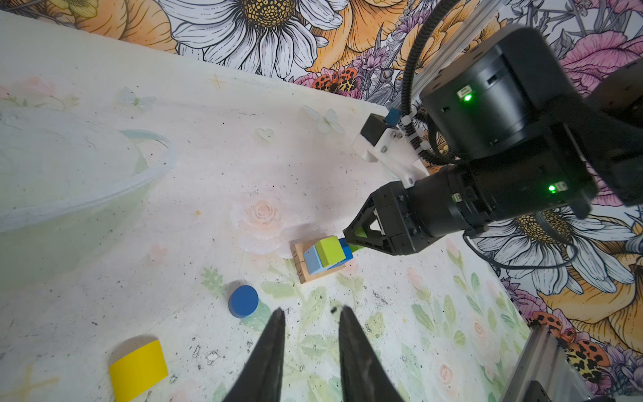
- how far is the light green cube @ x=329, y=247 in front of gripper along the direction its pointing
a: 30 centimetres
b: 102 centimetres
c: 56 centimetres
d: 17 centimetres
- d
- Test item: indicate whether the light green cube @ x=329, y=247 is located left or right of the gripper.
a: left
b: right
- b
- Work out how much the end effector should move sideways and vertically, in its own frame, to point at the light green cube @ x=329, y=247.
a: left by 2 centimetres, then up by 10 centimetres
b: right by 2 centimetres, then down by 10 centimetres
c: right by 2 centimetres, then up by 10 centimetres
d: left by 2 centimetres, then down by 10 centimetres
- b
